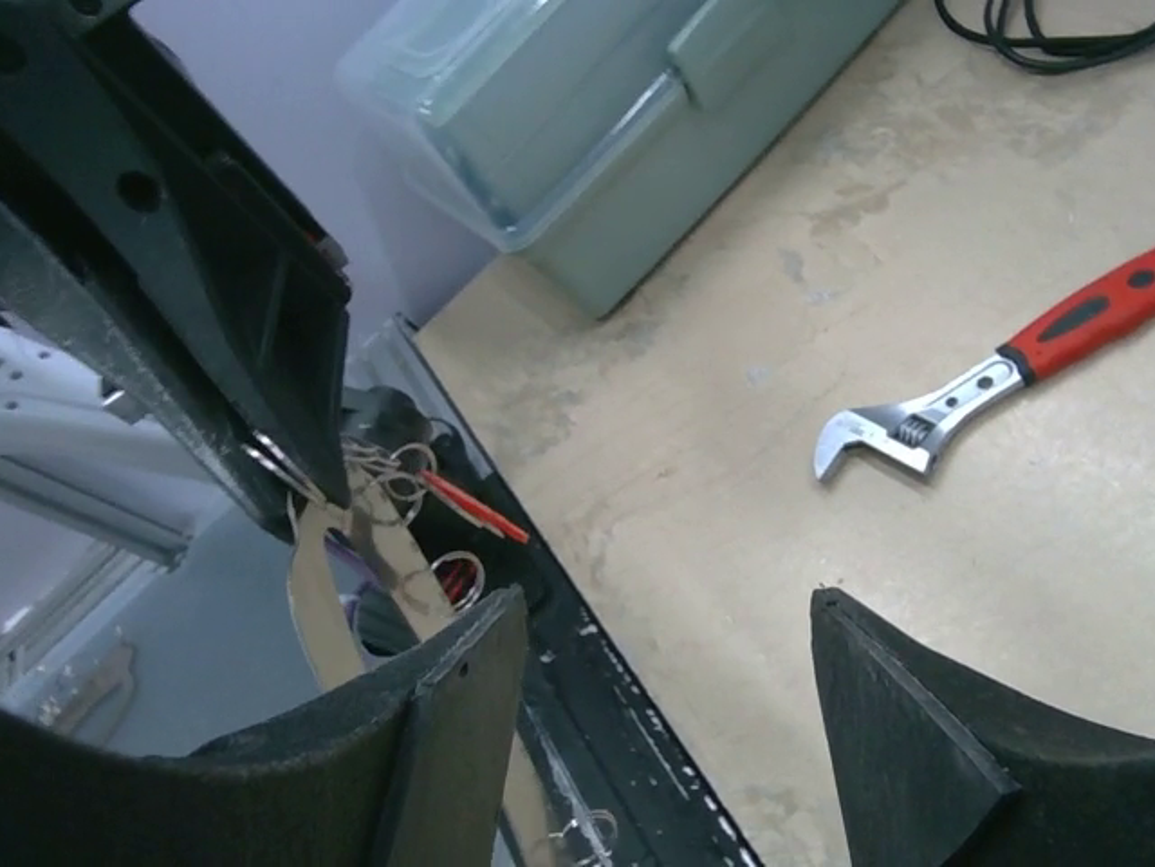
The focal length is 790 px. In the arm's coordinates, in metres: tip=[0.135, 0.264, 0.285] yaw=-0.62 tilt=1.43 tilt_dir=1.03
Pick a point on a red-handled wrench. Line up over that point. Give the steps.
Red-handled wrench: pixel (905, 432)
Spot straight below the gripper: (957, 808)
Error right in the picture ≈ 0.012 m (as if seen from straight overhead; perspective puts the point's pixel left of the landing spot)
Error up in the picture ≈ 0.190 m
Picture right, in the arm's axes = (cos(yaw), sin(yaw)) = (cos(-0.62), sin(-0.62)) = (0.814, -0.581)
Picture up, in the arm's axes = (-sin(yaw), cos(yaw)) = (0.581, 0.814)
Move = error right * picture right + error up * picture up = 0.012 * (0.814, -0.581) + 0.190 * (0.581, 0.814) = (0.120, 0.148) m
Goal = tip + move = (0.135, 0.264) + (0.120, 0.148) = (0.255, 0.412) m
Length of the move = sqrt(0.120^2 + 0.148^2) = 0.191 m
Lined up already (within 0.02 m)? 0.191 >= 0.02, so no
